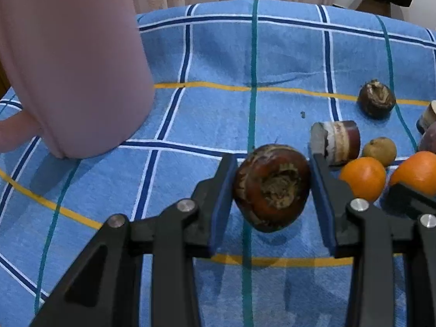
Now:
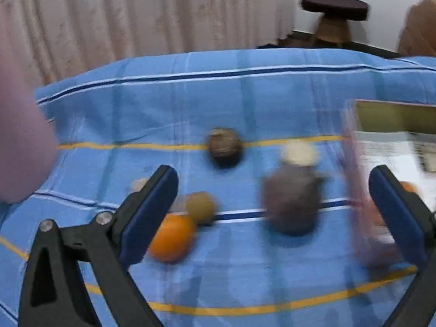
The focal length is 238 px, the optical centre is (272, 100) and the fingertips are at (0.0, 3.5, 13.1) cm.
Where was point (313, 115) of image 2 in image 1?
[434, 84]
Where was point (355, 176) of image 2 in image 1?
out of view
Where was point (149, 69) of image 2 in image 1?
[289, 13]
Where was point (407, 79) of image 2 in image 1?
out of view
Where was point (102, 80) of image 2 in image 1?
[228, 14]
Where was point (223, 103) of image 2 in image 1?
[371, 60]
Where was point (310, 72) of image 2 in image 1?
[433, 48]
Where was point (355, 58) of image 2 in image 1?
out of view
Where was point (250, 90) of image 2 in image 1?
[393, 52]
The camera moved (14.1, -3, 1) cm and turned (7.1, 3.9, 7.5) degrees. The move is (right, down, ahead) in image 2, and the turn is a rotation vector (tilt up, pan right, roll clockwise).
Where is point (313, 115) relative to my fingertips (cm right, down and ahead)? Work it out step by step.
Same point in image 1: (434, 84)
Lens distortion: too large to triangulate
Estimated depth ≈ 25.7 cm
Right of the camera = (x − centre x) × depth / focal length = (313 − 272) × 25.7 / 238 = 4.4 cm
Down from the camera = (y − centre y) × depth / focal length = (115 − 100) × 25.7 / 238 = 1.6 cm
Offset = (right, down, depth) − fingertips = (4.4, 1.6, 25.7) − (0.0, 3.5, 13.1) = (4.4, -1.9, 12.6) cm
Between the fingers? no
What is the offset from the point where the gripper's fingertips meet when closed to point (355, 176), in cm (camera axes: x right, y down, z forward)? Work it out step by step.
Same point in image 1: out of view, so can't triangulate
Estimated depth ≈ 17.3 cm
Right of the camera ≈ 6.6 cm
Down from the camera ≈ 6.0 cm
Offset = (right, down, depth) − fingertips = (6.6, 6.0, 17.3) − (0.0, 3.5, 13.1) = (6.6, 2.5, 4.2) cm
Between the fingers? no
